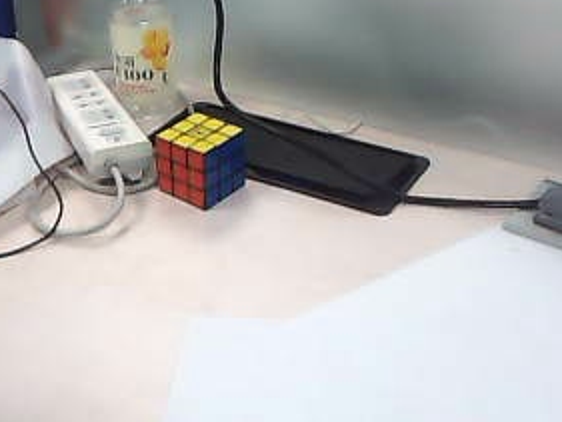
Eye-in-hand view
Query: Please tell me whether the point at (477, 381) or the point at (413, 121) is farther from the camera.
Result: Looks like the point at (413, 121).
Query: Quick one: depth of the point at (285, 13) in cm? Roughly is fine.
Result: The camera is 92 cm from the point at (285, 13).
Query: Guess how far the point at (445, 31) is from the lens. (Unit: cm) Roughly is fine.
Result: Roughly 85 cm from the viewpoint.
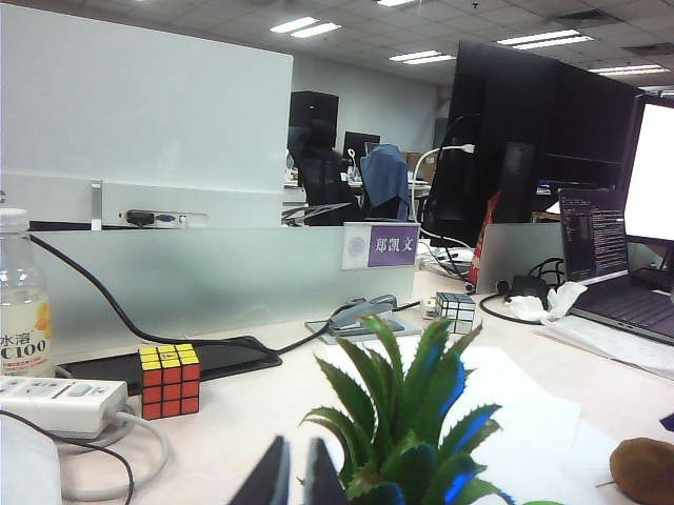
Query: Please tell me whether the point at (66, 54) or the point at (337, 72) is farther from the camera.
Result: Looks like the point at (337, 72).
Query: Quick one: depth of the point at (329, 158) in cm? Roughly is fine.
Result: The camera is 274 cm from the point at (329, 158).
Query: Guess how far the point at (243, 106) is from the lens. (Unit: cm) Roughly is fine.
Result: Roughly 84 cm from the viewpoint.
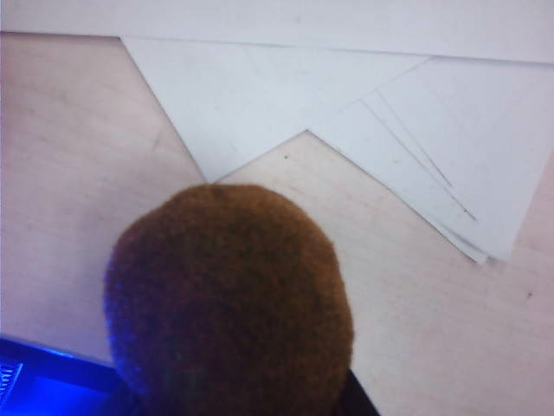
Query: Please tell me whether the point at (99, 118) or the point at (217, 269) is farther from the camera.
Result: Looks like the point at (99, 118).
Query: Quick one: depth of the point at (306, 400) in cm? Roughly is fine.
Result: The camera is 8 cm from the point at (306, 400).
Query: Guess how far the point at (460, 245) is from the lens. (Unit: cm) Roughly is fine.
Result: Roughly 15 cm from the viewpoint.
